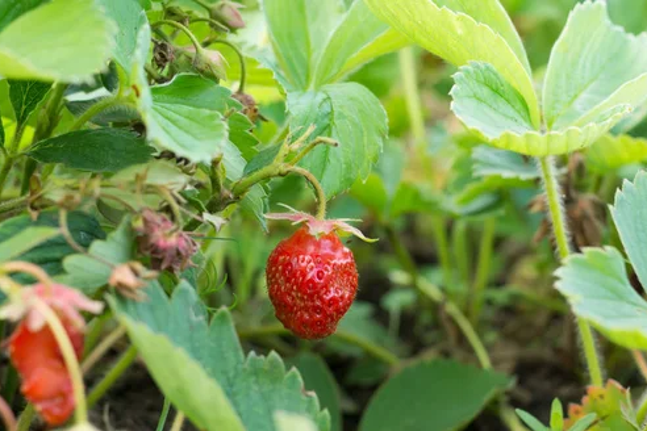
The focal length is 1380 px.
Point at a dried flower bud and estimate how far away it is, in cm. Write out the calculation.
Position in the image: (165, 242)
Edge pixels: (140, 220), (190, 266)
Apparent size = √((190 − 140)² + (266 − 220)²) = 68 px
Physical size ≈ 1.5 cm
Distance from the camera = focal length × physical size / apparent size = 1380 × 1.5 / 68 = 30.4 cm
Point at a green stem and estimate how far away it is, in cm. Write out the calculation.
Position in the image: (563, 255)
Edge pixels: (542, 158), (597, 384)
Apparent size = √((597 − 542)² + (384 − 158)²) = 233 px
Physical size ≈ 6.2 cm
Distance from the camera = focal length × physical size / apparent size = 1380 × 6.2 / 233 = 36.7 cm
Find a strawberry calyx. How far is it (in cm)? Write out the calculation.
Position in the image: (320, 224)
Edge pixels: (264, 214), (376, 239)
Apparent size = √((376 − 264)² + (239 − 214)²) = 115 px
Physical size ≈ 2.9 cm
Distance from the camera = focal length × physical size / apparent size = 1380 × 2.9 / 115 = 34.8 cm
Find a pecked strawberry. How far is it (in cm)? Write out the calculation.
Position in the image: (46, 348)
Edge pixels: (47, 423), (50, 285)
Apparent size = √((50 − 47)² + (423 − 285)²) = 138 px
Physical size ≈ 2.8 cm
Distance from the camera = focal length × physical size / apparent size = 1380 × 2.8 / 138 = 28.0 cm
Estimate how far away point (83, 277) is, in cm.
29.4
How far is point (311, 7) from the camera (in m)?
0.379
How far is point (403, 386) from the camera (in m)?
0.455
